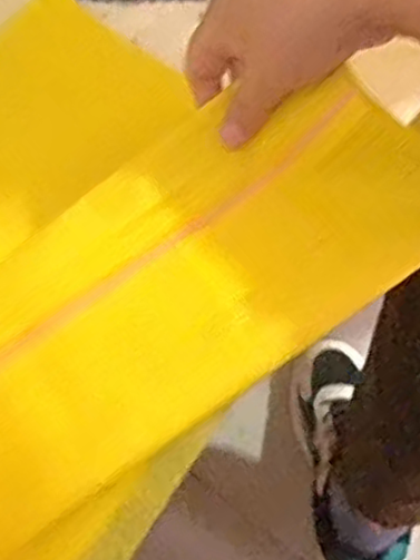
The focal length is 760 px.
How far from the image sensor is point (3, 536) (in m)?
0.360

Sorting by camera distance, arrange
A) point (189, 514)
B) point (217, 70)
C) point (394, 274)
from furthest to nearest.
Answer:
point (189, 514) → point (217, 70) → point (394, 274)

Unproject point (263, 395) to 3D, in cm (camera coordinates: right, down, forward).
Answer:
(6.0, 12.8, 85.1)

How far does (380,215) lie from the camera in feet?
1.176

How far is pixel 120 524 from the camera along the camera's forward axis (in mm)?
380

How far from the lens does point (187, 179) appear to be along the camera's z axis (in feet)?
1.295

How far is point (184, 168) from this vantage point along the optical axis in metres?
0.398

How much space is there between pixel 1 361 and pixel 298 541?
49.0 cm

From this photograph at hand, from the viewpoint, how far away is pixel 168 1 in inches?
21.07

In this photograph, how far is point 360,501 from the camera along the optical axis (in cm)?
65.4

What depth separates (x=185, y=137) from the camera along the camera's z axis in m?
0.405

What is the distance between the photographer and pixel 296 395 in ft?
2.675

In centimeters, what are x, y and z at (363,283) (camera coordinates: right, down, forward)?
(7.4, 0.1, 35.9)

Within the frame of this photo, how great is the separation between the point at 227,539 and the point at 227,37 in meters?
0.548

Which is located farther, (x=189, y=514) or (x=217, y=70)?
(x=189, y=514)

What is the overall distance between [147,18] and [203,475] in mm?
466

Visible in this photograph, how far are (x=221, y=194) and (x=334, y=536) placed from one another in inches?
17.28

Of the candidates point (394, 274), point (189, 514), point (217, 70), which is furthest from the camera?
point (189, 514)

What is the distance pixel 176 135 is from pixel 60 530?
0.682 ft

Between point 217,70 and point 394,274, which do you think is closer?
point 394,274

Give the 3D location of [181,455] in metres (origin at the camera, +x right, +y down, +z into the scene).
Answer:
(-0.014, 0.089, 0.393)

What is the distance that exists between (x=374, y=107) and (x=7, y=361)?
22.0 cm
